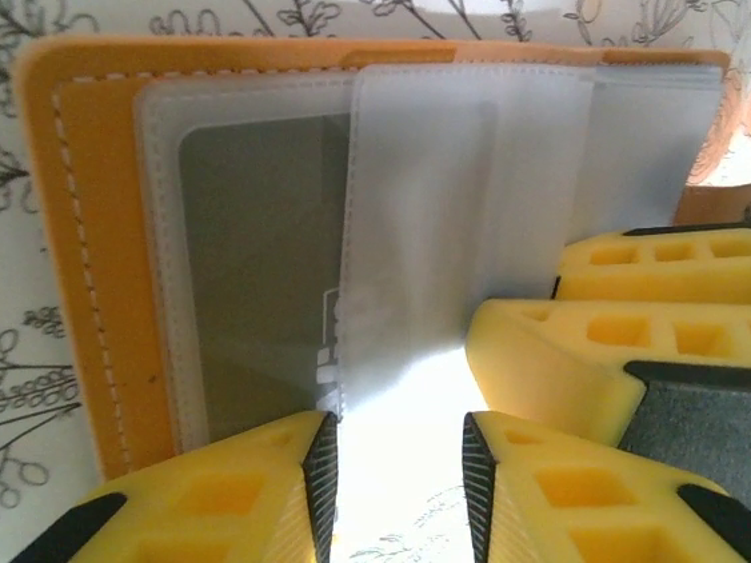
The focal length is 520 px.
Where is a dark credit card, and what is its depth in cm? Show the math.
Pixel: (254, 270)
Edges: (194, 285), (339, 271)
Apparent size = √((339 - 194)² + (285 - 271)²) = 146 px
Actual size ≈ 2.2 cm
Distance from the camera = focal length × actual size / apparent size = 520 × 2.2 / 146 = 7.8 cm
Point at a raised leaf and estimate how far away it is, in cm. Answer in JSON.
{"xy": [454, 216], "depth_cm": 9.2}
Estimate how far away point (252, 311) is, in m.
0.077
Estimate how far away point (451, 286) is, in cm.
10.0
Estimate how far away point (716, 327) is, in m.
0.082
